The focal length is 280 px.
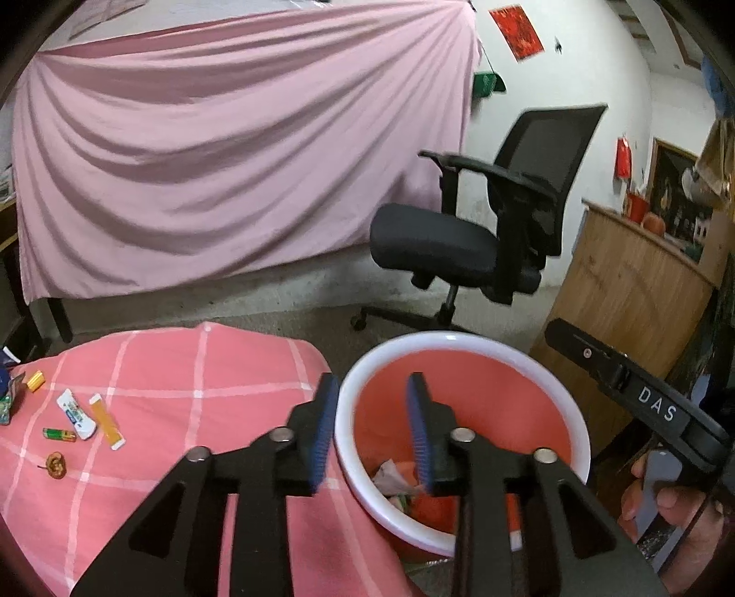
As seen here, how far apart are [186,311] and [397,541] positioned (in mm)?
1134

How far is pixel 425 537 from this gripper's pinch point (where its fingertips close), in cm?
12.7

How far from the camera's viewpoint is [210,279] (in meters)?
0.876

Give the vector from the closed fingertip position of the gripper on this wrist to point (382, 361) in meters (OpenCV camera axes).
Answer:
(0.015, 0.021, 0.179)

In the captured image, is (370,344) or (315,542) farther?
(370,344)

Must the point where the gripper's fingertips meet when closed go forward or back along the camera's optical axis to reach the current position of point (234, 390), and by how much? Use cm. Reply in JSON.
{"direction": "forward", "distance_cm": 9.1}

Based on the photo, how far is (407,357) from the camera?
1.083 ft

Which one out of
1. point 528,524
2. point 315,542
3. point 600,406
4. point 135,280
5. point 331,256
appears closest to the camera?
point 528,524

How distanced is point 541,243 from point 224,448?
705 millimetres

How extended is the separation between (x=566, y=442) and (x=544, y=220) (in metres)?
0.505

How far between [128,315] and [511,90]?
199.7 cm

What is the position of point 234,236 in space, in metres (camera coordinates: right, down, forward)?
(-0.448, -0.246, 0.841)

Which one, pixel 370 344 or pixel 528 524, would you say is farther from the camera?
pixel 370 344

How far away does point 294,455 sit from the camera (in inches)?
2.88

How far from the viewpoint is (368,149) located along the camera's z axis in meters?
0.854

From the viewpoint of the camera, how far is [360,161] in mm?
873

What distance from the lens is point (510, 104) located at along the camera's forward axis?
93.9 cm

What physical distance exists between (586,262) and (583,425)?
49.4 cm

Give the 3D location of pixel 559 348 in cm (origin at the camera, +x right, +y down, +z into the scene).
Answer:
(11.0, 2.2, 13.6)

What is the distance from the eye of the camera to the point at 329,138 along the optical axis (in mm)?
806

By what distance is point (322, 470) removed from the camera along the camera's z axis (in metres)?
0.076

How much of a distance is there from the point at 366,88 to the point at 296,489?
105.7 cm

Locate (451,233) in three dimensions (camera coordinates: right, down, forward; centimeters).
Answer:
(20.6, -19.2, 66.8)

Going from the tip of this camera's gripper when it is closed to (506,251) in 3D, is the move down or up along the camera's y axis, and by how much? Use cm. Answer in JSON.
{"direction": "up", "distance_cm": 14.7}

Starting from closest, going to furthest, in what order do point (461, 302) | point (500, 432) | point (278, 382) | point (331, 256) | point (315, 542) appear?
point (315, 542) → point (278, 382) → point (500, 432) → point (331, 256) → point (461, 302)

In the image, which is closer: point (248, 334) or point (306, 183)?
point (248, 334)

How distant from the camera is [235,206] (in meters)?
0.794
